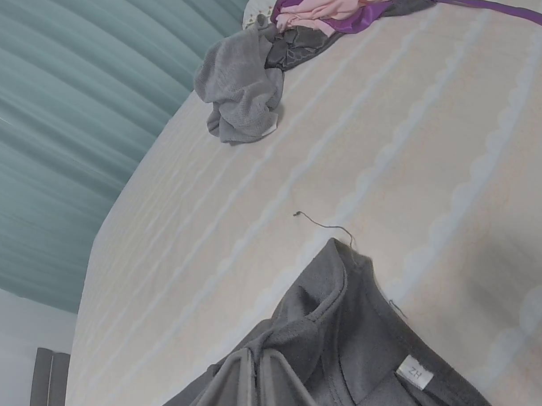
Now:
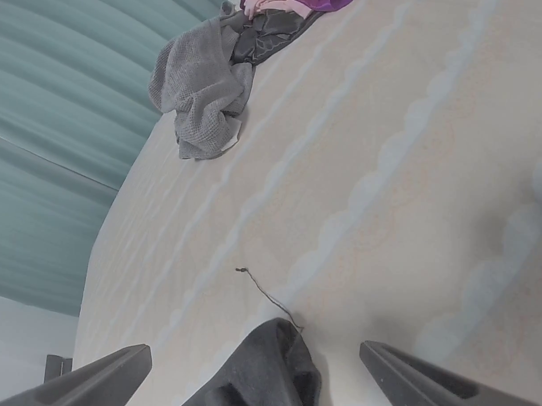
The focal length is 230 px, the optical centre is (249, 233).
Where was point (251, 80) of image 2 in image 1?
[281, 82]
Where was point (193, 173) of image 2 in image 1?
[231, 154]
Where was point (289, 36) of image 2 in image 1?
[315, 50]
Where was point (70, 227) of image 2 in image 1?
[71, 218]
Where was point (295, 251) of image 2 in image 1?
[339, 194]
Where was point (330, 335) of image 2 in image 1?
[372, 240]
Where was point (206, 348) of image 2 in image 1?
[263, 278]
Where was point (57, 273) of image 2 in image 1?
[53, 265]
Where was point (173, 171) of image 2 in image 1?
[205, 156]
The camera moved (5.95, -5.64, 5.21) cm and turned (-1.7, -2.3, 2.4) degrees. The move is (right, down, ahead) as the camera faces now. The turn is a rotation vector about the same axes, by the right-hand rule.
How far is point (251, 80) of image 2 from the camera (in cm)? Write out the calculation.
Same point in image 1: (281, 82)
Lens distortion: too large to triangulate
Depth by eye ≈ 30.5 cm
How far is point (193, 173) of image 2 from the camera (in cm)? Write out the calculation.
Same point in image 1: (231, 154)
Lens distortion: small
Corrected for the turn = (231, 154) rotated by (1.7, 2.3, -2.4) degrees = (237, 147)
Disparity in x = 237 − 193 = 44 px
Pixels from centre = 237 − 249 = -12 px
Depth = (focal length × move right − pixels from centre × move ahead) ÷ disparity = (230 × 5.95 − (-12) × 5.21) ÷ 44 = (1368.5 − (-62.52)) ÷ 44 = 1431.02 ÷ 44 = 32.5 cm
